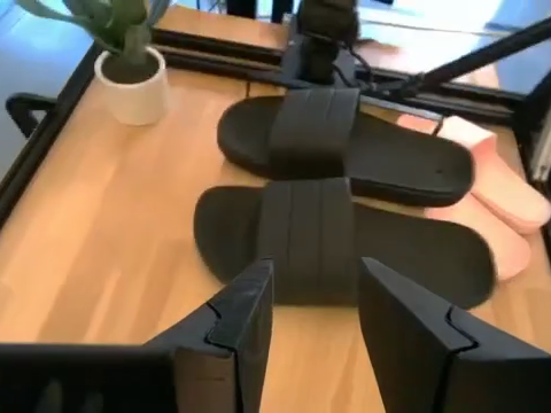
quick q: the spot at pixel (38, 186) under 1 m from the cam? yes
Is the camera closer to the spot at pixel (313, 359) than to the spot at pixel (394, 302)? no
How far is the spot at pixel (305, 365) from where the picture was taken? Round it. approximately 0.40 m
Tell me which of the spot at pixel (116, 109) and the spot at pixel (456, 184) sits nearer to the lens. the spot at pixel (456, 184)
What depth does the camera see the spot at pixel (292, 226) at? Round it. approximately 0.27 m
